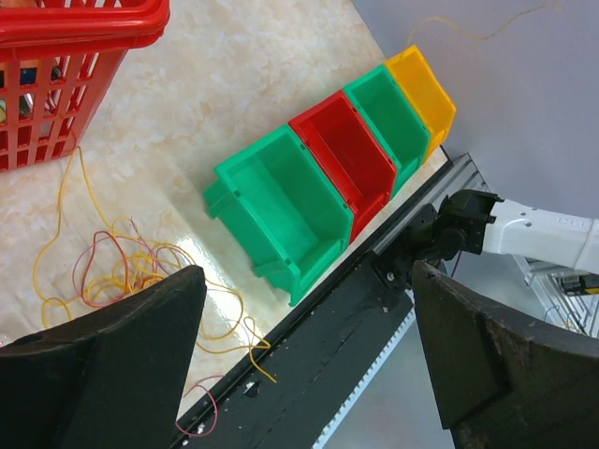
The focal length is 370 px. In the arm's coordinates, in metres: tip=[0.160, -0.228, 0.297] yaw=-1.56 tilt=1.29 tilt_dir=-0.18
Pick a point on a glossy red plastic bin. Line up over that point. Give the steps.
Glossy red plastic bin: pixel (335, 135)
Spot straight below the gripper: (159, 325)
Gap right in the picture: about 0.210 m
Gap up in the picture: about 0.286 m
Picture right, in the arm's axes = (cos(yaw), sin(yaw)) = (cos(-1.56), sin(-1.56)) = (0.011, -1.000)
Picture up, in the arm's axes = (-sin(yaw), cos(yaw)) = (1.000, 0.011)
Move = gap right * picture right + gap up * picture up = 0.210 * (0.011, -1.000) + 0.286 * (1.000, 0.011) = (0.288, -0.207) m
Target = tip + move = (0.160, -0.228) + (0.288, -0.207) = (0.448, -0.435) m
Length of the move = sqrt(0.288^2 + (-0.207)^2) = 0.355 m
Lined up before the move (within 0.02 m)? 0.355 >= 0.02, so no
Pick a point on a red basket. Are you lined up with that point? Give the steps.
Red basket: pixel (63, 47)
Spot straight below the gripper: (159, 325)
Gap right in the picture: about -0.107 m
Gap up in the picture: about 0.109 m
Picture right, in the arm's axes = (cos(yaw), sin(yaw)) = (cos(-1.56), sin(-1.56)) = (0.011, -1.000)
Picture up, in the arm's axes = (-sin(yaw), cos(yaw)) = (1.000, 0.011)
Move = gap right * picture right + gap up * picture up = -0.107 * (0.011, -1.000) + 0.109 * (1.000, 0.011) = (0.108, 0.108) m
Target = tip + move = (0.160, -0.228) + (0.108, 0.108) = (0.268, -0.120) m
Length of the move = sqrt(0.108^2 + 0.108^2) = 0.153 m
Lined up (within 0.02 m)? 0.153 >= 0.02, so no
